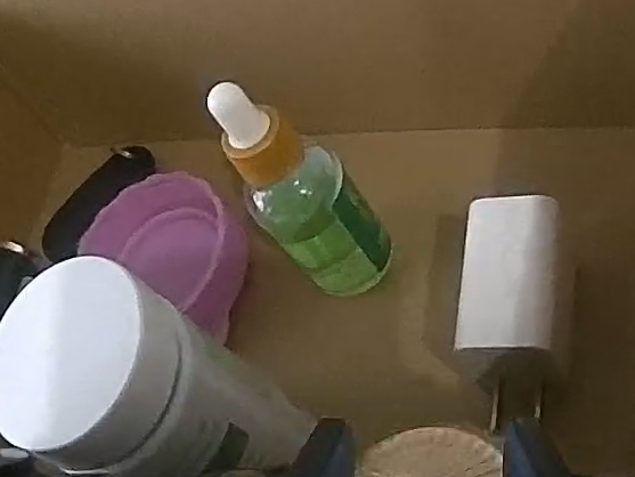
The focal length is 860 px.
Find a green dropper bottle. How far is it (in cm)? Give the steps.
Position in the image: (300, 196)
Endpoints: (256, 222), (329, 153)
Size in pixels = √((329 - 256)² + (222 - 153)²) = 100 px
Real size ≈ 3.0 cm
Distance from the camera = focal length · real size / size in pixels = 860 · 3.0 / 100 = 25.8 cm
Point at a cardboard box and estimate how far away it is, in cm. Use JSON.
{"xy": [490, 37], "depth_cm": 26.7}
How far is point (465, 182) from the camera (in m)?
0.30
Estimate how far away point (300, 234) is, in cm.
25.7
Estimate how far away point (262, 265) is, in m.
0.30
